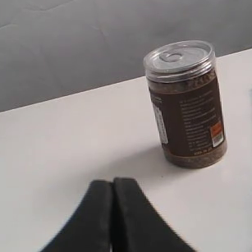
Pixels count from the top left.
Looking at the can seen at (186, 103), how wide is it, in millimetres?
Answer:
65 mm
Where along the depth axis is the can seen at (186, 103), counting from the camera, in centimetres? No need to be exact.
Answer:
38 cm
